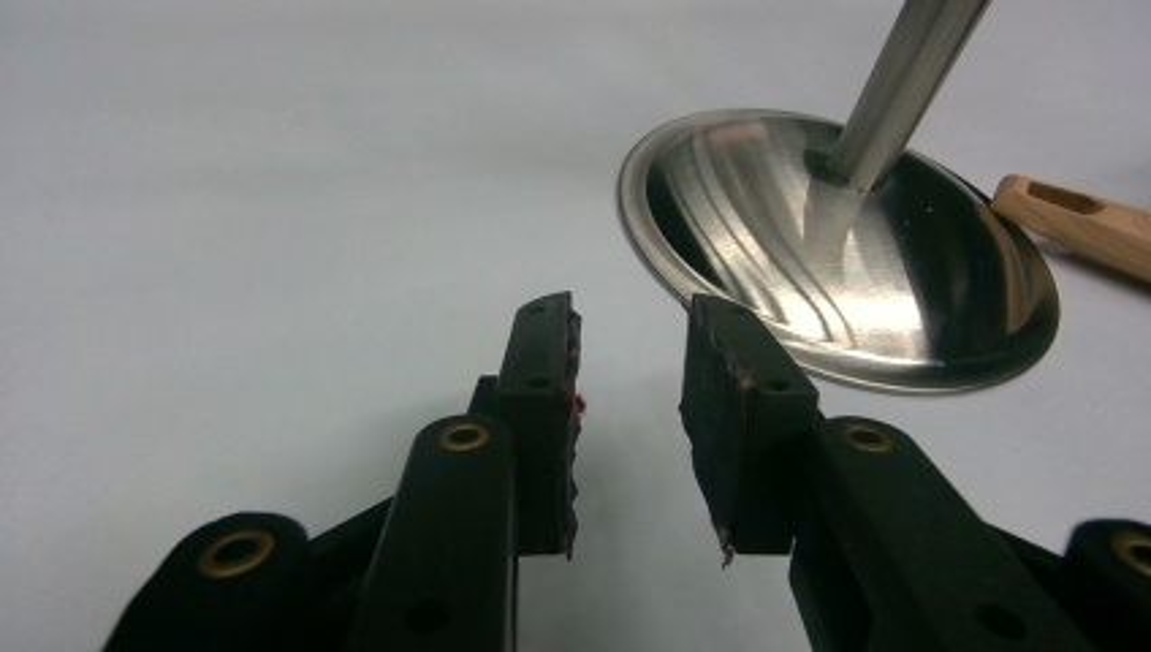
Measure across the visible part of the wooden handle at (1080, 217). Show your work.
True span ≈ 2.0 cm
Opposite edges: (1068, 247), (1089, 196)
Span in pixels = √((1089 − 1068)² + (247 − 196)²) = 55 px
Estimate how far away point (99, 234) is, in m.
0.16
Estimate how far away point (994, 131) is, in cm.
27.2
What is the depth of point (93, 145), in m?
0.19
